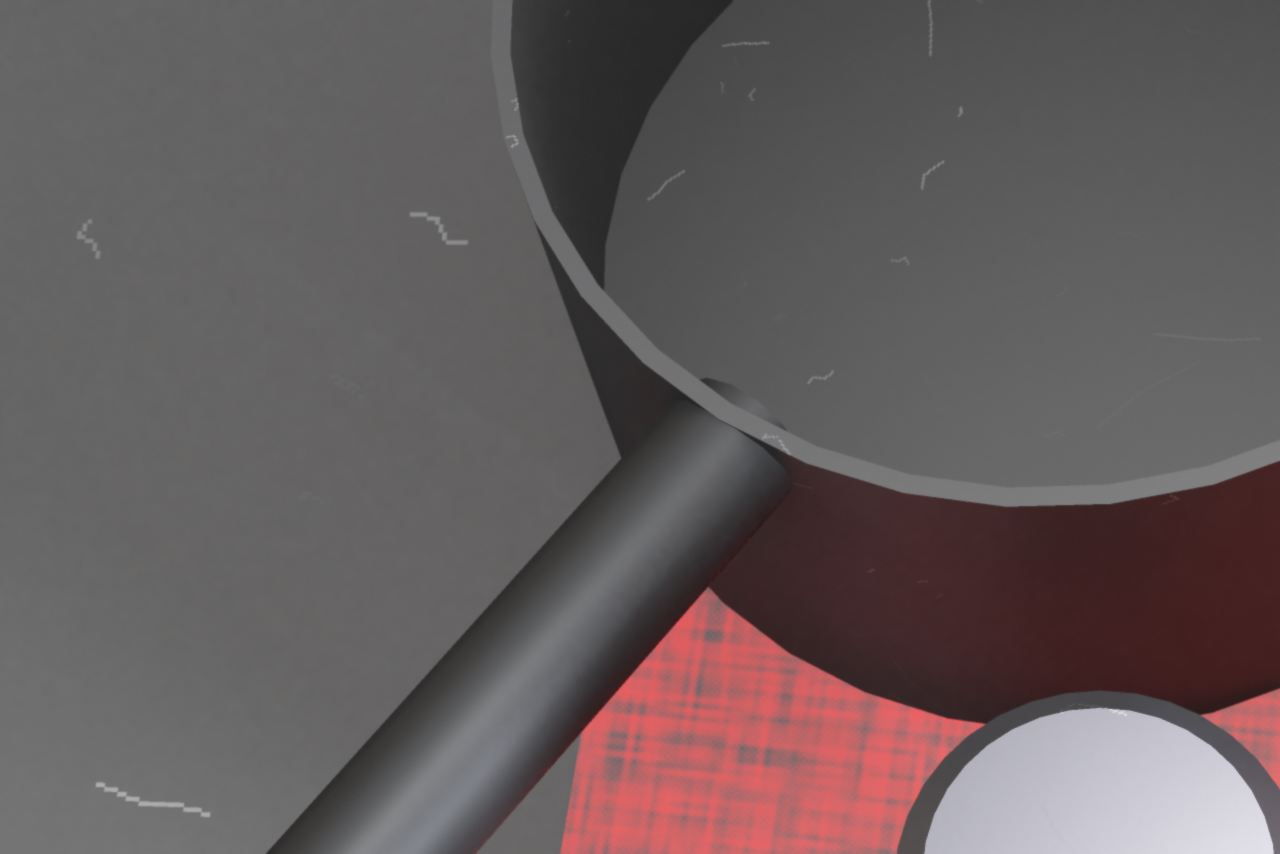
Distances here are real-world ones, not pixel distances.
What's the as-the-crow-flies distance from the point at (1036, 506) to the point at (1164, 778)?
2.8in
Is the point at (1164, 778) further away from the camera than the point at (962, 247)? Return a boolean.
false
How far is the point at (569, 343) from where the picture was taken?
I'd say 30.3in.
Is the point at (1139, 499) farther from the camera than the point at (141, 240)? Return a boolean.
false
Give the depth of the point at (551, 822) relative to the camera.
I'd say 28.9in.
